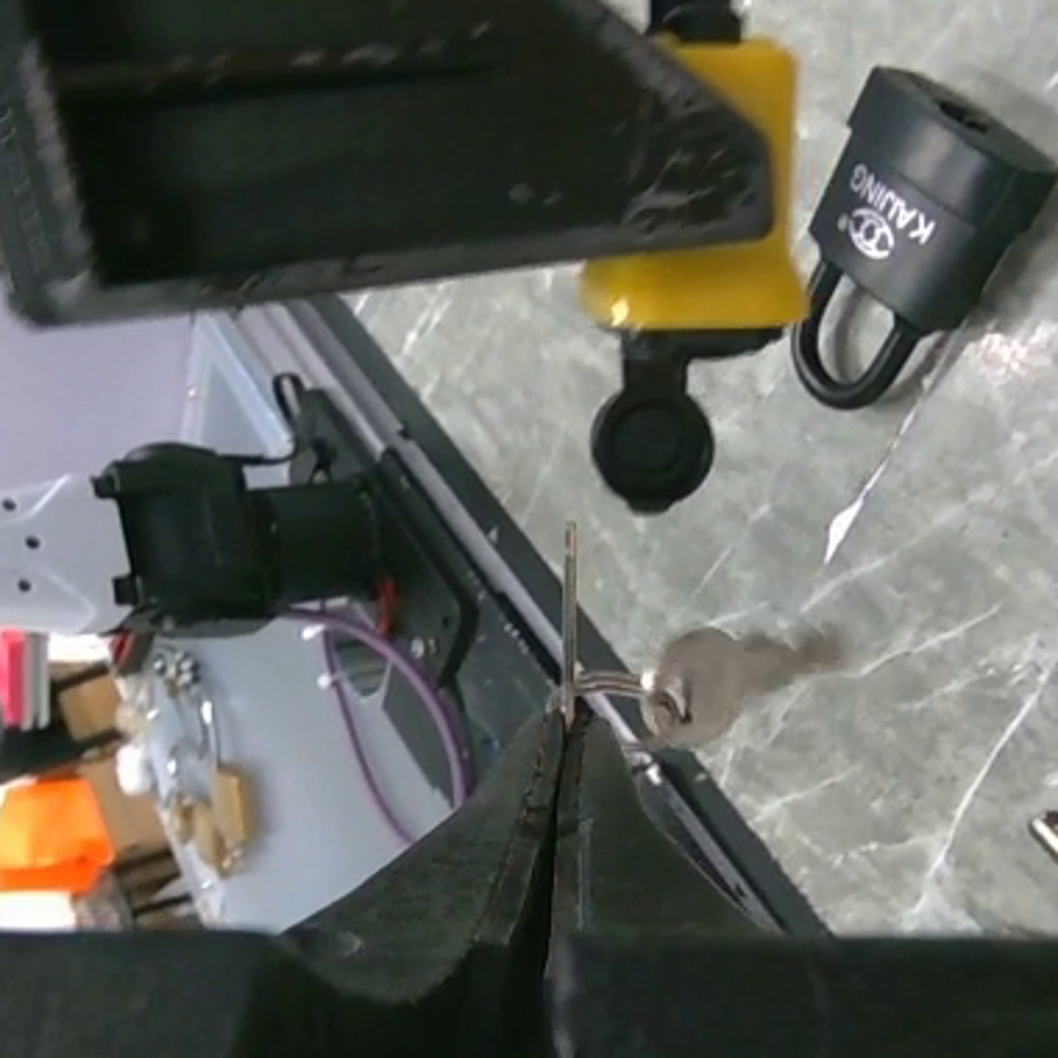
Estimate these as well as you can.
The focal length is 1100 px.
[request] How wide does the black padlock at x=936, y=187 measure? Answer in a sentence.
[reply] A grasp on the black padlock at x=936, y=187 requires a jaw opening of about 53 mm.
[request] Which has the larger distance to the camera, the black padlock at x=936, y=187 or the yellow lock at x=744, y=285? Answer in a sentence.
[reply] Of the black padlock at x=936, y=187 and the yellow lock at x=744, y=285, the more distant from the viewpoint is the black padlock.
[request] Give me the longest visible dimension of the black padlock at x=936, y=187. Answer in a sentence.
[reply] End to end, the black padlock at x=936, y=187 spans about 87 mm.
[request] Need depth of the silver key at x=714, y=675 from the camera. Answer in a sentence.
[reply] Measured from the camera, the silver key at x=714, y=675 is 369 mm away.
